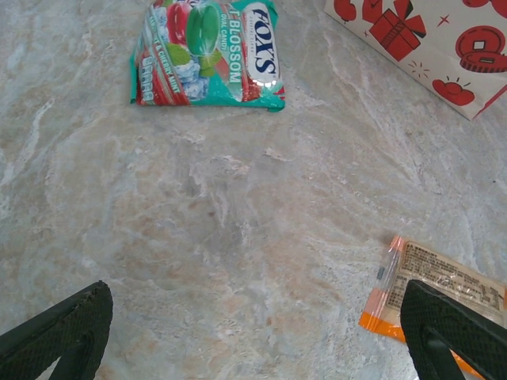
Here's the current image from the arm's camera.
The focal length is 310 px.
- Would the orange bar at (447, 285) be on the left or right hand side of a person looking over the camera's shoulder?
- Right.
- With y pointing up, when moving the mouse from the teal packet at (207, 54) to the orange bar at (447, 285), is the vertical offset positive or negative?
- Negative.
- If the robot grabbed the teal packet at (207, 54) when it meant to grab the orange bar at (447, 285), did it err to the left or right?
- Left.
